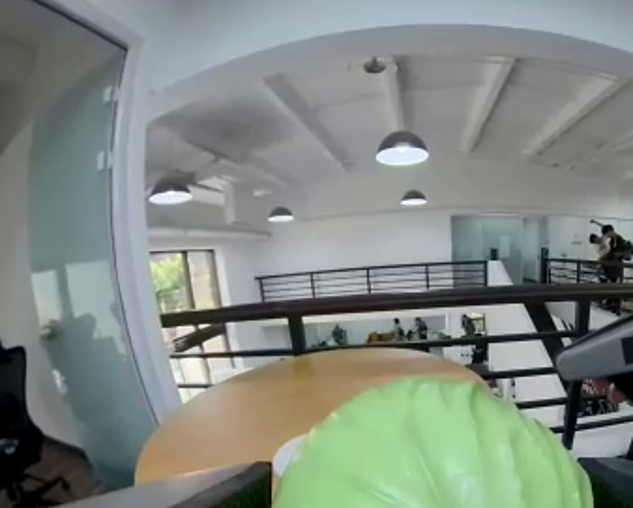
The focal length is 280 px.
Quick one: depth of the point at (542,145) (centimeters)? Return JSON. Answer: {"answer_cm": 458.7}
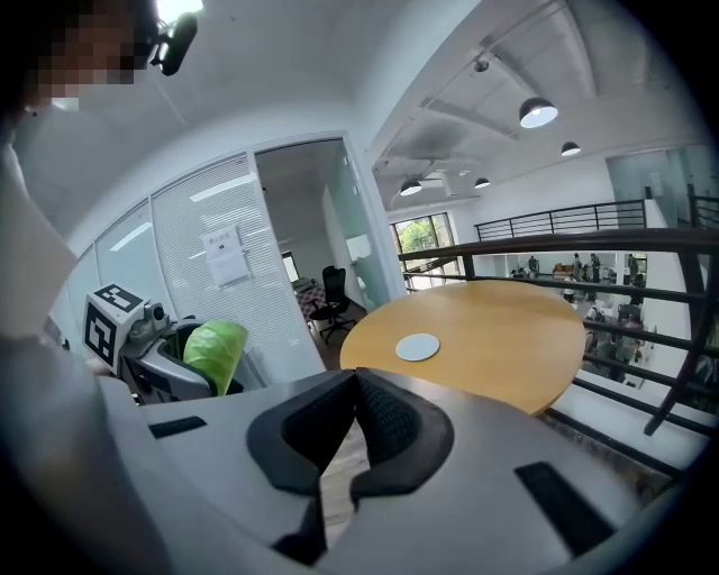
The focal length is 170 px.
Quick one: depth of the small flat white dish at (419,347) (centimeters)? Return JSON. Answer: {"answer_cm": 53.9}
